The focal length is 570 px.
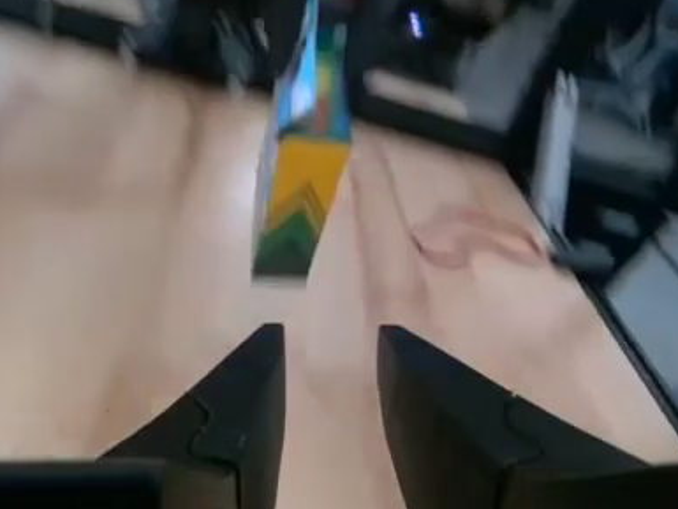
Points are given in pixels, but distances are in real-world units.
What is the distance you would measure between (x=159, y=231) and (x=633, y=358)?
33.8 cm

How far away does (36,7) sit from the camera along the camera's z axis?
0.517m

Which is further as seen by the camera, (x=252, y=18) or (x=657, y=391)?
(x=252, y=18)

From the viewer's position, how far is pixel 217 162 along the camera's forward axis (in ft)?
1.441

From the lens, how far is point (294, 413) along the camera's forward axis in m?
0.273

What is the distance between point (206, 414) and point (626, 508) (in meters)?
0.045

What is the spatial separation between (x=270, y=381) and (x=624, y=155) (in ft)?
2.413

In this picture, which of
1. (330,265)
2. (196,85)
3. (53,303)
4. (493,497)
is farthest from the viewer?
(196,85)

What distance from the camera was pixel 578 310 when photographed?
449mm

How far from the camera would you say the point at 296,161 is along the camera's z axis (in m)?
0.202

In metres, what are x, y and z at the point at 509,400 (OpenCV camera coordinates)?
(0.022, 0.019, 0.075)

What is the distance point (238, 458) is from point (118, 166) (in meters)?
0.369

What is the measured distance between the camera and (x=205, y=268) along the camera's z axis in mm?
335

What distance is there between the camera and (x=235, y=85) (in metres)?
0.559

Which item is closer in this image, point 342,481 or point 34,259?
point 342,481

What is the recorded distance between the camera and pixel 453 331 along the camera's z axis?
14.64 inches

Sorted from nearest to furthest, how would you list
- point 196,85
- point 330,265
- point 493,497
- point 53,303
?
point 493,497, point 53,303, point 330,265, point 196,85

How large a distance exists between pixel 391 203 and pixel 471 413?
0.422 meters

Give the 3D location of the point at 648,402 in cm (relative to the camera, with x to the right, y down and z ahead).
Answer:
(19.7, 9.5, 38.4)

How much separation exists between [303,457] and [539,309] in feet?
0.798

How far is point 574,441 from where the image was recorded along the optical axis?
65 millimetres

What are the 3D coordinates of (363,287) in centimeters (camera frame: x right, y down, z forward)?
(1.5, 2.2, 37.5)

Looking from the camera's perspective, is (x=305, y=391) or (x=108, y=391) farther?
(x=305, y=391)
